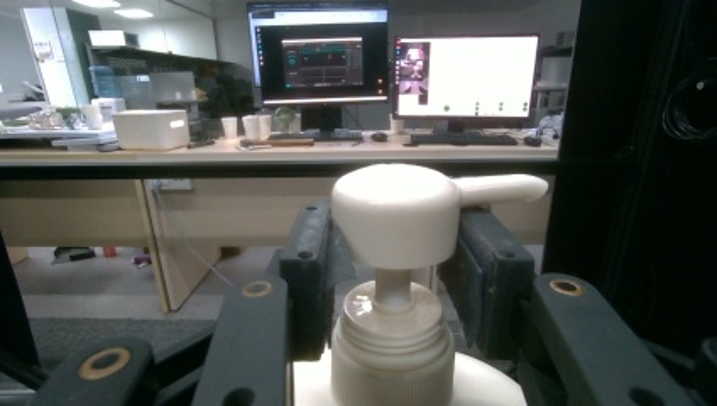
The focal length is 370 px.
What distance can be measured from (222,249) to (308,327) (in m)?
2.255

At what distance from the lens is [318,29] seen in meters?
1.598

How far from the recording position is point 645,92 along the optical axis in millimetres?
921

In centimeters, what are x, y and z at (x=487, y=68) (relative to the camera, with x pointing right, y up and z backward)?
(53.4, 55.5, -150.9)

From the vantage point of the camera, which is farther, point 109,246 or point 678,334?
point 109,246

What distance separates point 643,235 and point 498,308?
120.0 centimetres

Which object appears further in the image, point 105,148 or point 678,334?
point 105,148

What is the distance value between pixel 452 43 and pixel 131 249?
7.111 feet

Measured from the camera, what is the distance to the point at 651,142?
91.2 cm

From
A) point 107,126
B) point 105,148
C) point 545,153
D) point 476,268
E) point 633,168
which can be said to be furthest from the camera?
point 107,126

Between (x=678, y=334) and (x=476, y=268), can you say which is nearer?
(x=476, y=268)

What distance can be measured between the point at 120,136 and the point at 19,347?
0.790m

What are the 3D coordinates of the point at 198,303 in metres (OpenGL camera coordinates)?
(-0.758, -0.478, -1.740)

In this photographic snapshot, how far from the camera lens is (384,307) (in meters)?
0.092

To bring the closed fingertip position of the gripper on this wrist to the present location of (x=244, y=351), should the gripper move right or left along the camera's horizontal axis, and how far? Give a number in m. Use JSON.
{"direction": "left", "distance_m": 0.026}

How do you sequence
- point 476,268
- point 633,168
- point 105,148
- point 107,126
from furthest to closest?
point 107,126
point 105,148
point 633,168
point 476,268

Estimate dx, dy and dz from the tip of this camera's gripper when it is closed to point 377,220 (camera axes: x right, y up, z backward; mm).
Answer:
(-5, 3, 32)

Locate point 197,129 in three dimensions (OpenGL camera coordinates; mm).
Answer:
(-734, 335, -1668)

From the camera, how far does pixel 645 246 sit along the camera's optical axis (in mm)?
1013

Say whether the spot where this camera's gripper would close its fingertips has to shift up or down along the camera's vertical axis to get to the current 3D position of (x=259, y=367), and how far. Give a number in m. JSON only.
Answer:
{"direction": "down", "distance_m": 0.017}

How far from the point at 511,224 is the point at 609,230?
0.380 metres

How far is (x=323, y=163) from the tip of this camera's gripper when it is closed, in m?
0.875

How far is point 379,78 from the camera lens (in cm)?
166.3

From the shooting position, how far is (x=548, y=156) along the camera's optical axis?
3.322 feet

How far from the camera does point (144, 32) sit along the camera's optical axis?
4498mm

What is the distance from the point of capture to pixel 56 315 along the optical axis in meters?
1.669
